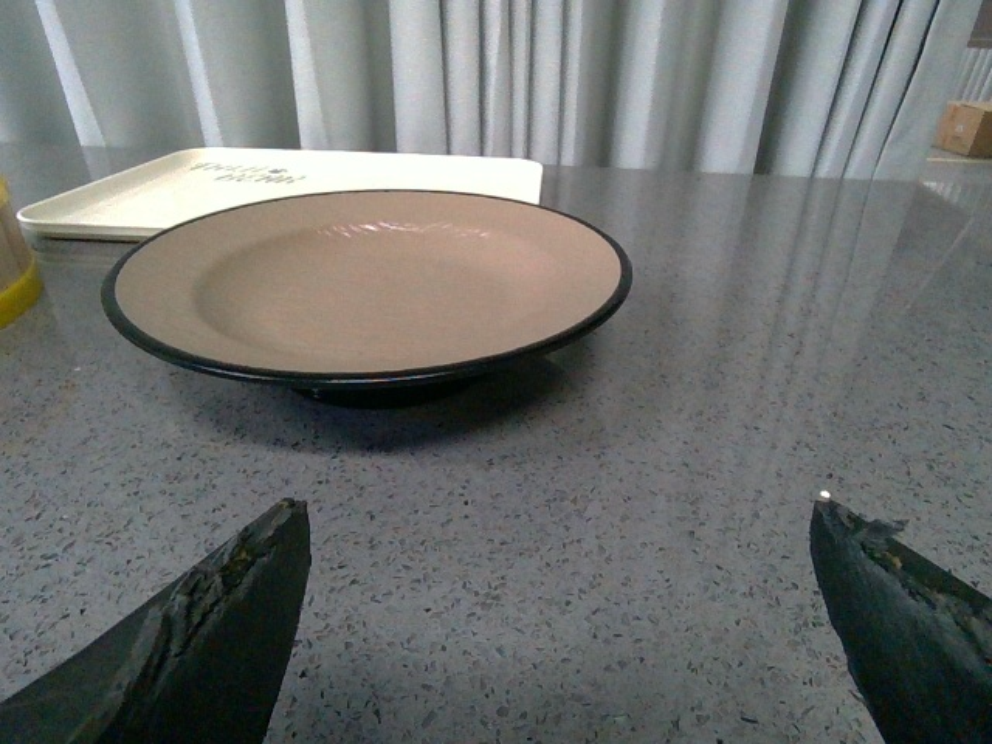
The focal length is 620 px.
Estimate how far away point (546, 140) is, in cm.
68.6
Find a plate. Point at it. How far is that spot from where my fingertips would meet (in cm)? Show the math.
Where the fingertips would meet: pixel (545, 518), depth ≈ 10.0 cm
Plate: pixel (365, 278), depth ≈ 32.7 cm
Ahead = object depth − fingertip depth = 32.7 − 10.0 = 22.7 cm
Right of the fingertips ≈ -7.8 cm
Down from the fingertips ≈ -7.6 cm
Distance = √(ahead² + right² + down²) = √(22.7² + (-7.8)² + (-7.6)²) = 25.2 cm
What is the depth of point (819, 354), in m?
0.315
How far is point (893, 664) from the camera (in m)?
0.081
